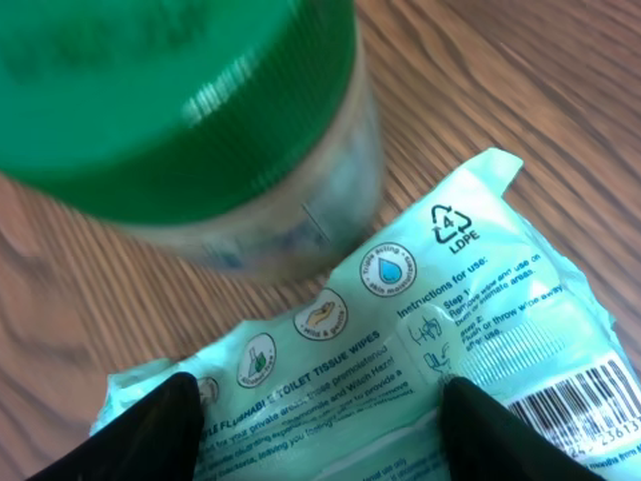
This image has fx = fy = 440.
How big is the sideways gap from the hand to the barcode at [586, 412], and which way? right by 2.0 in
